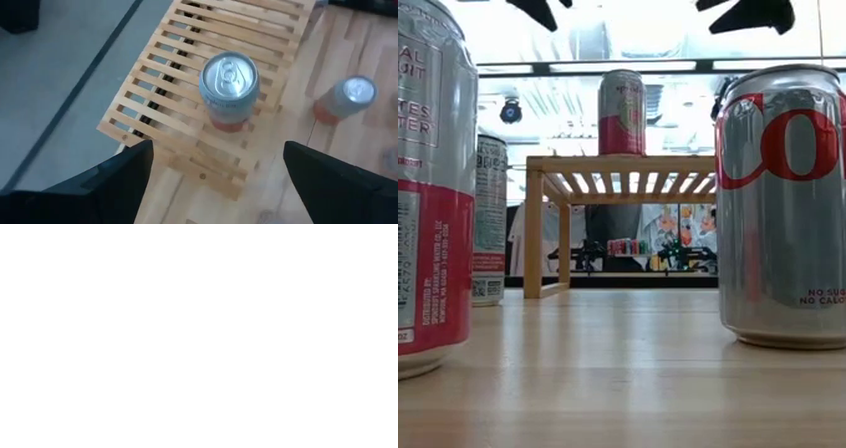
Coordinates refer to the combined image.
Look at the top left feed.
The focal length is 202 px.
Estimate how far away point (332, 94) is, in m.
0.370
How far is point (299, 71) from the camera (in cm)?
49.3
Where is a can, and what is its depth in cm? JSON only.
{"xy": [229, 90], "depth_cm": 19.4}
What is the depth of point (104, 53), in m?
1.674
